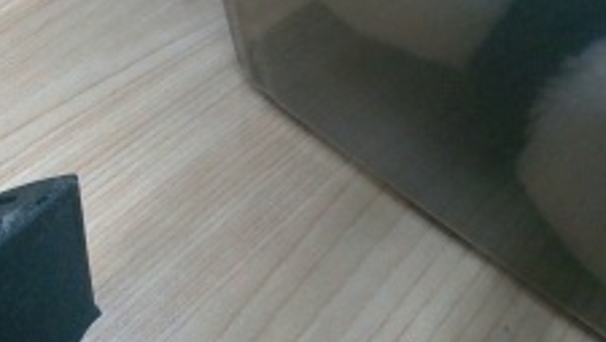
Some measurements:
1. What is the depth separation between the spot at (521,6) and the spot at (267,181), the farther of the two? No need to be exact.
~8 cm.
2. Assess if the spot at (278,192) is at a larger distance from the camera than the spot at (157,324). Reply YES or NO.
YES.
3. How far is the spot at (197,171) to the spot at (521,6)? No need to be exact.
~11 cm.
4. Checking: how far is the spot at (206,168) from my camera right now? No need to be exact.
~17 cm.
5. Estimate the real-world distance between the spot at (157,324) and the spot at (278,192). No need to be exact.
~5 cm.
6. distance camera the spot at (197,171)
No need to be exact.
~17 cm.
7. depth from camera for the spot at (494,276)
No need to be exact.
~15 cm.
